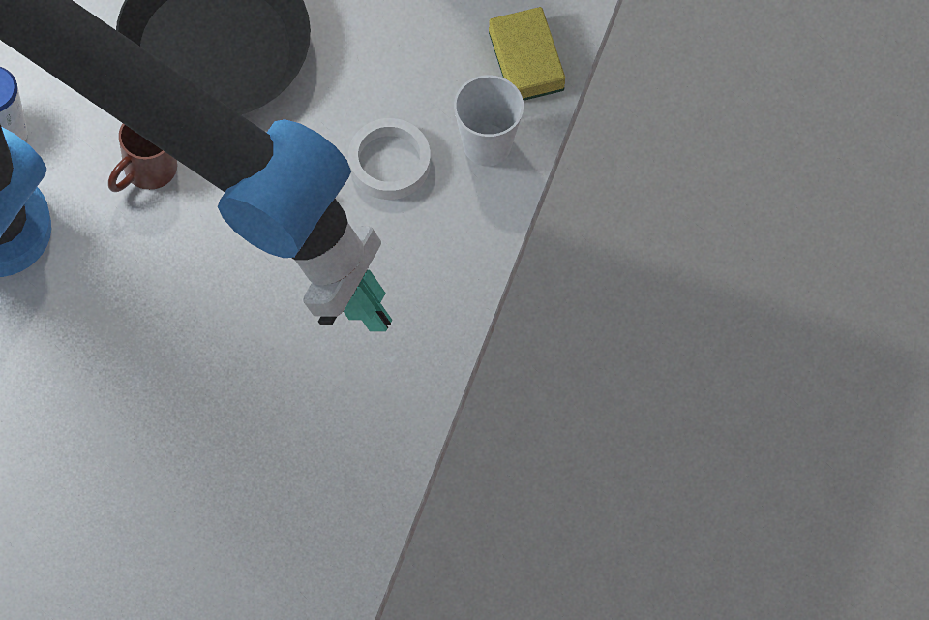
The mug at [141, 163] is how far from the camera (meters)? 4.17
What's the range from the camera to the surface at [516, 56] (meters)? 4.28
For this image, determine the depth of the surface at [26, 223]. Use meters. 4.17
What's the distance from my viewpoint to the sponge at [527, 52] (meters)? 4.28
Would you say the cup at [488, 117] sits under 2.6 metres away from the camera? Reply YES or NO. NO.
